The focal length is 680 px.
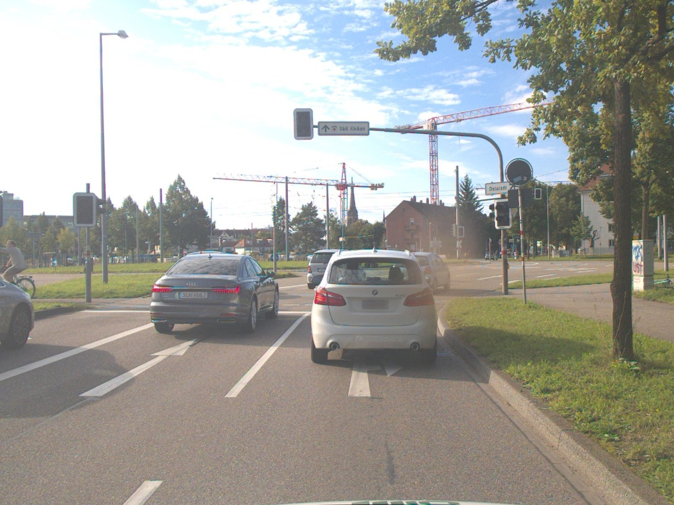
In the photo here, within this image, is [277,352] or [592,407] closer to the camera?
[592,407]

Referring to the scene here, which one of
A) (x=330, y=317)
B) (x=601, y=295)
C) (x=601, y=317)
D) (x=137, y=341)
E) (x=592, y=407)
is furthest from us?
(x=601, y=295)

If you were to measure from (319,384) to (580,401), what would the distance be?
320 cm

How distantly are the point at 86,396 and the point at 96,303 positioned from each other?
14173 mm

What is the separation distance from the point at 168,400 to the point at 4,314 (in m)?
4.59

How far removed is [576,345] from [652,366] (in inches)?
75.7

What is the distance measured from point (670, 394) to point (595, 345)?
328cm

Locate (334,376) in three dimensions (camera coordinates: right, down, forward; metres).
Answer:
(-0.03, 1.49, 8.60)

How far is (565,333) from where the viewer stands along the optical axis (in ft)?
35.3

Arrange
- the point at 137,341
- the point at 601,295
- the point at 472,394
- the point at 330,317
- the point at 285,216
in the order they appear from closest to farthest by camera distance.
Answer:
the point at 472,394 → the point at 330,317 → the point at 137,341 → the point at 601,295 → the point at 285,216

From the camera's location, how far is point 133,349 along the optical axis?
36.4 ft

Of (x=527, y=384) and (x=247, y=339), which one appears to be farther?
(x=247, y=339)

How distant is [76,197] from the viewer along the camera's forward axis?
2097 cm

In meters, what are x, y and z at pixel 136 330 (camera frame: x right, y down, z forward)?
(-3.96, 1.46, 13.67)

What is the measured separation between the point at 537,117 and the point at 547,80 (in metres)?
0.52

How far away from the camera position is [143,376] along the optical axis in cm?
862

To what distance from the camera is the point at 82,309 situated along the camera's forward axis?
18.4 meters

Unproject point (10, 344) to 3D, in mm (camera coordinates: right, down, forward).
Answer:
(-4992, 1337, 10673)

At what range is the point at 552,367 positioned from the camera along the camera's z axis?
7.66 metres

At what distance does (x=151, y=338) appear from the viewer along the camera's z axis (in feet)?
40.0

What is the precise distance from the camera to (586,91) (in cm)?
905

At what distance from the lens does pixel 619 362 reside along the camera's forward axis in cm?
732

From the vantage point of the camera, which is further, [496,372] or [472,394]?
[496,372]
